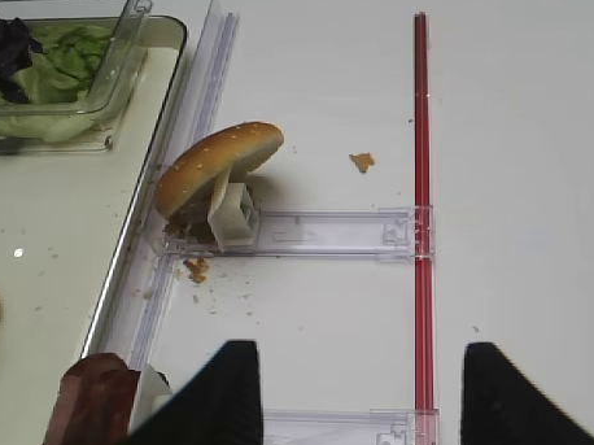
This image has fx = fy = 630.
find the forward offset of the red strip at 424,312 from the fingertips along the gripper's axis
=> approximately 0.229 metres
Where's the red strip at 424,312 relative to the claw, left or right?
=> right
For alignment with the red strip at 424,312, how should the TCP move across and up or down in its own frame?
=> right: 0.038 metres, down: 0.117 metres
